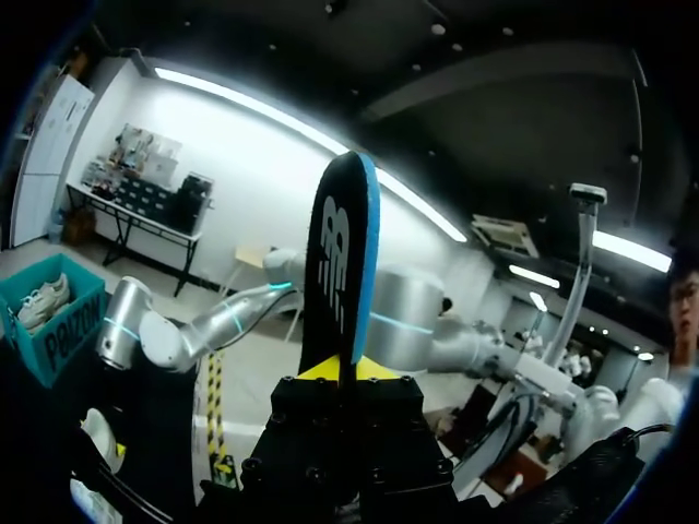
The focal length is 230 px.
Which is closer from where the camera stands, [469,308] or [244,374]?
[244,374]

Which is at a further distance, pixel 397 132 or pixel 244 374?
pixel 397 132

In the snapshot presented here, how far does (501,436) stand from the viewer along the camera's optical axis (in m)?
0.38

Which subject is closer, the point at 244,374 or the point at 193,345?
the point at 193,345

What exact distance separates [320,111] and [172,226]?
230.0 cm

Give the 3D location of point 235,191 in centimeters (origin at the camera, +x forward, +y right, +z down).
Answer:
(254.6, -146.1, -97.7)

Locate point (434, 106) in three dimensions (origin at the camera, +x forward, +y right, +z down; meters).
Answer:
(2.123, 0.994, -1.941)

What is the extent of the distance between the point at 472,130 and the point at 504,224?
1.36 m

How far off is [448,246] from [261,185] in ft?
11.69

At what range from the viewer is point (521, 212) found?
9.301ft

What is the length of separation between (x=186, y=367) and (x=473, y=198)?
446.1 centimetres

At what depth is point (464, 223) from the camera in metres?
3.89

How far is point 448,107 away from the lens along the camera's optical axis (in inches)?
79.29

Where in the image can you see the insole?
[341, 251]

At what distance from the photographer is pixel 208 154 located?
2241mm

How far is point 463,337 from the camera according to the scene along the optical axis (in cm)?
41.7

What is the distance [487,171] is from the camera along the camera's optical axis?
275.4 cm

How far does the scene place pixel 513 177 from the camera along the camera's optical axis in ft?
8.09
